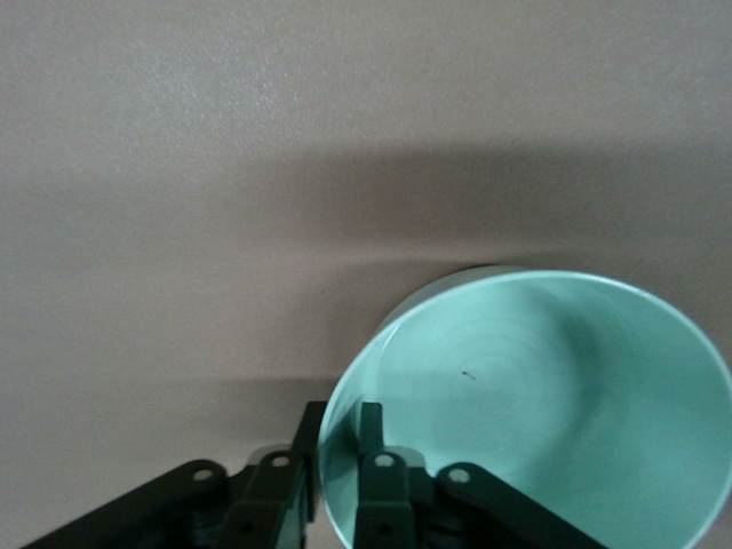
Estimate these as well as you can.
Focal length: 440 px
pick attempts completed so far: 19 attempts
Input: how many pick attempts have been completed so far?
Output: 19 attempts have been completed so far.
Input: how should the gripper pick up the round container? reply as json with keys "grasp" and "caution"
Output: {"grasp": "pinch the rim with one finger inside and one outside", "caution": "close gently and lift slowly so it doesn't tip"}
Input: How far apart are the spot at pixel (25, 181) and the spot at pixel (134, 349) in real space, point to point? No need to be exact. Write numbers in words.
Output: Sixty-seven millimetres.
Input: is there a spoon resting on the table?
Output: no, no spoon in view
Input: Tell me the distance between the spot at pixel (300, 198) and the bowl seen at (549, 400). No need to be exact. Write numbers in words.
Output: One hundred nineteen millimetres.
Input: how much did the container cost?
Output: i can't tell the price from a photo.
